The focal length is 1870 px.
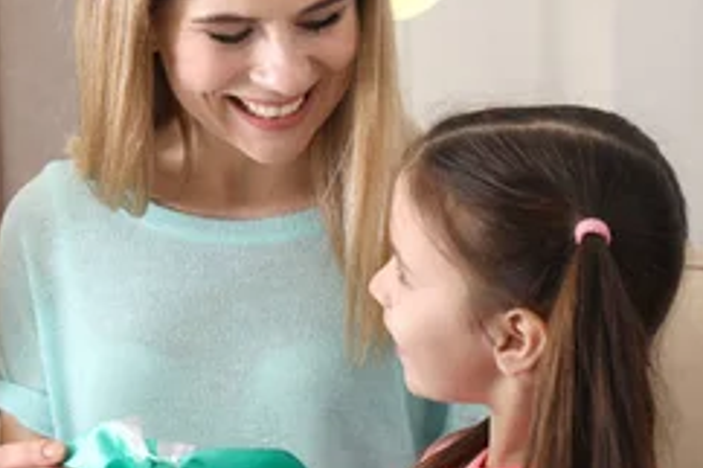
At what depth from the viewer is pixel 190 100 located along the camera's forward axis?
5.01 ft

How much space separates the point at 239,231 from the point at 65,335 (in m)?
0.18

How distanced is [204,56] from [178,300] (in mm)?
219

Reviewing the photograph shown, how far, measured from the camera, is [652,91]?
337cm

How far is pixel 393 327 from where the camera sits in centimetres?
132

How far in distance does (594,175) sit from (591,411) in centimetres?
16

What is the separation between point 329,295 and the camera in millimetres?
1570

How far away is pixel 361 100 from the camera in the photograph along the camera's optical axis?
152 cm

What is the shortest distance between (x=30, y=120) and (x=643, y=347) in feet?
6.57

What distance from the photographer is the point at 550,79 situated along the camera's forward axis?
3475 millimetres

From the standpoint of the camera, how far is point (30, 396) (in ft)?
5.31

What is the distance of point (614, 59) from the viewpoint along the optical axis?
3325 millimetres

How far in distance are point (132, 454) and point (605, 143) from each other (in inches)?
15.1

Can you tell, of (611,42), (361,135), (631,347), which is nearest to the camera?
(631,347)

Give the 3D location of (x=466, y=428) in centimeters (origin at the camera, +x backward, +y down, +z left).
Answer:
(-143, 15, -9)

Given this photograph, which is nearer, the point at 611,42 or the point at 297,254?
the point at 297,254

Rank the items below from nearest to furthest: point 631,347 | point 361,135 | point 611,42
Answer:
point 631,347
point 361,135
point 611,42

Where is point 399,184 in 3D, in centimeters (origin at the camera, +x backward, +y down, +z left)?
(-134, -4, -3)

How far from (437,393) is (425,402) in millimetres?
272

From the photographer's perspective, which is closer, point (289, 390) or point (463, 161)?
point (463, 161)

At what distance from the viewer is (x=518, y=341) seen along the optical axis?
128 cm

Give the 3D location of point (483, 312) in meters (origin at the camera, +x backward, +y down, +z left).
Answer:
(-1.28, 0.05, -0.09)

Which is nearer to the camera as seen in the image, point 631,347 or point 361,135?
point 631,347
